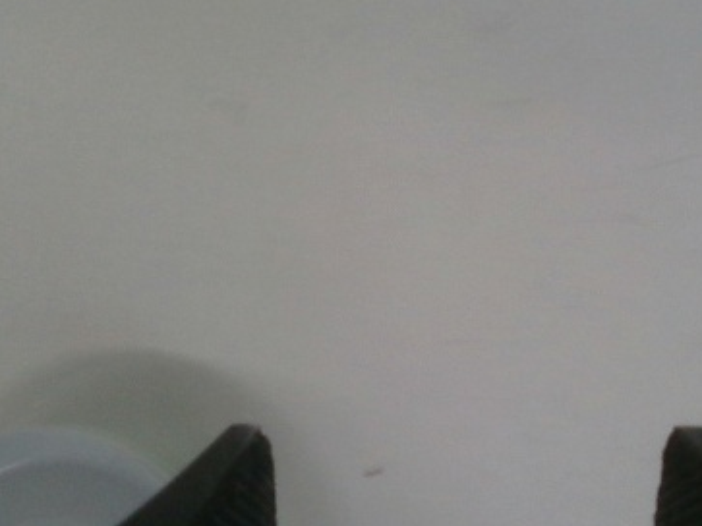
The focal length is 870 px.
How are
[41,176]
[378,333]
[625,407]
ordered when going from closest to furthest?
[625,407], [378,333], [41,176]

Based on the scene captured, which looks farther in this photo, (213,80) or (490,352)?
(213,80)

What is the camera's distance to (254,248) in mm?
364

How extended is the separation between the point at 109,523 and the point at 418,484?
0.128 meters

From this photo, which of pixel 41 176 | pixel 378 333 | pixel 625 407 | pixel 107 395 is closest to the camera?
pixel 625 407

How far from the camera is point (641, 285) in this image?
1.013ft

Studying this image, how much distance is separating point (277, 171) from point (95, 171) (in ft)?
0.281

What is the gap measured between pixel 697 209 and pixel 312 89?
0.161m

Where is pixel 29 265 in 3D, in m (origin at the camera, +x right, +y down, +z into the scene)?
(-0.141, 0.001, 0.399)

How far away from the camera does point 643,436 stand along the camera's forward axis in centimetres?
30.3

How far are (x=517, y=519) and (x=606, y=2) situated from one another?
198 mm

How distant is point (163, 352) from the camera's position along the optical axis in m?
0.370

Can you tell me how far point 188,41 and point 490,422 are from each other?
0.208m

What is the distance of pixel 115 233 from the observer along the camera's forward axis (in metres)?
0.387

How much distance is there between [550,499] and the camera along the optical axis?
311mm

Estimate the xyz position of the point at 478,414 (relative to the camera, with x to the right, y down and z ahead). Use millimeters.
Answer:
(47, 56, 323)

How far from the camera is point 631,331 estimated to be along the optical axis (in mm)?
308

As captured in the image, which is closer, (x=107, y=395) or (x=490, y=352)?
(x=490, y=352)

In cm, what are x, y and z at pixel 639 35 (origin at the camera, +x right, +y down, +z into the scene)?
(10.9, -8.6, 32.6)

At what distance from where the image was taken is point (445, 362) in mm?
330

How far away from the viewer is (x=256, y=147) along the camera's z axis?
0.370 m

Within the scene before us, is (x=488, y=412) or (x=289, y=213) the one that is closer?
(x=488, y=412)

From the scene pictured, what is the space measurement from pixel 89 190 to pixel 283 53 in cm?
10.5
